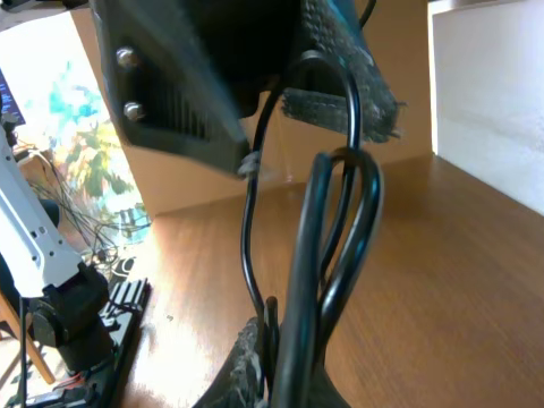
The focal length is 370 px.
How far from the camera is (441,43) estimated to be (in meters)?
0.880

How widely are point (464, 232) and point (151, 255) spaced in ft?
2.108

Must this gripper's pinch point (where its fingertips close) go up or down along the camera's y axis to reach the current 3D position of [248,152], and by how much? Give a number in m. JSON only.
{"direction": "up", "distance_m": 0.050}

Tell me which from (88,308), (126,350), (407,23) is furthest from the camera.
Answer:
(407,23)

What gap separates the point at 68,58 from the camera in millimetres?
2351

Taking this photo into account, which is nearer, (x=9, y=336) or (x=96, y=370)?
(x=96, y=370)

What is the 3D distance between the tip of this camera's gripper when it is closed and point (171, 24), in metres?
0.099

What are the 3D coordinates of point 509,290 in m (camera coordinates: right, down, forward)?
(0.338, 0.124, 0.514)

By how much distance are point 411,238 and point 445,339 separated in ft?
0.807

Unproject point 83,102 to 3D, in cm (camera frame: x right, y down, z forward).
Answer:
(-125.7, -67.6, 246.1)

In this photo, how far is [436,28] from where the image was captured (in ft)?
2.920

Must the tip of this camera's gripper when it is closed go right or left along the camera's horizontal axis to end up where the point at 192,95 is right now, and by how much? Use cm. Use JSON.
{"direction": "left", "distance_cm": 2.7}

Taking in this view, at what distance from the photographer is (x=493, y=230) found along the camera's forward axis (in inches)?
25.59

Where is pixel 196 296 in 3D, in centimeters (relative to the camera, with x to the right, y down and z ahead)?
(-13.3, 16.3, 65.2)

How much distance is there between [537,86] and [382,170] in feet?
1.424

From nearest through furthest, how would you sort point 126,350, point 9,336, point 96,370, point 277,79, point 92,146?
point 277,79 → point 96,370 → point 126,350 → point 9,336 → point 92,146

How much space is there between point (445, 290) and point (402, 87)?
61.6 cm

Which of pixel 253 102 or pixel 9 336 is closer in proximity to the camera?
pixel 253 102

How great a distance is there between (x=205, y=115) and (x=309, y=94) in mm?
68

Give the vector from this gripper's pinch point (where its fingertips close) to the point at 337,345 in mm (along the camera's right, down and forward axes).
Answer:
(86, 154, 395)

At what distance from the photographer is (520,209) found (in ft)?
2.271

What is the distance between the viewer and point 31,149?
250.4 centimetres

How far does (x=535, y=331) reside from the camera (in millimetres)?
444

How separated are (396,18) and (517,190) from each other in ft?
1.633

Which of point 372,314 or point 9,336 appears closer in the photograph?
point 372,314

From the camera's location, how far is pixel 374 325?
0.506 meters

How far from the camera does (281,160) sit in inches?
40.01
